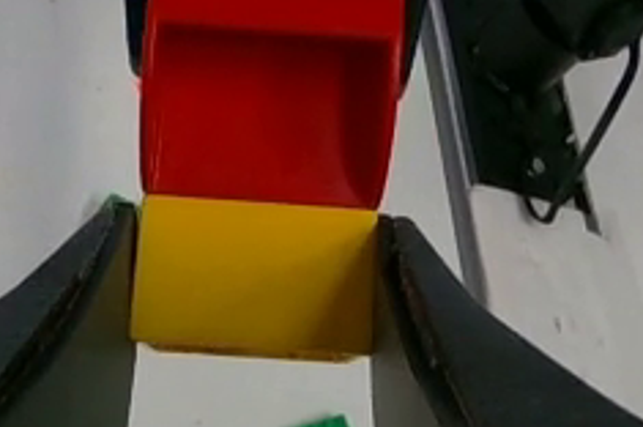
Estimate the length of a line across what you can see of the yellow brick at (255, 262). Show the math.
Real size ≈ 2.0 cm
Edge pixels: (249, 357), (260, 204)
Size in the image = sqrt((260 - 249)^2 + (357 - 204)^2) = 153 px
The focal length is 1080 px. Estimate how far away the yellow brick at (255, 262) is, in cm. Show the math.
Depth = focal length * real size / size in the image = 1080 * 2.0 / 153 = 14.1 cm
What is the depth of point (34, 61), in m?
0.55
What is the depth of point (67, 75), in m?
0.55
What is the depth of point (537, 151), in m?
0.69
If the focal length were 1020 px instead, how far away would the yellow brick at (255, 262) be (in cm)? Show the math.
Depth = focal length * real size / size in the image = 1020 * 2.0 / 153 = 13.3 cm
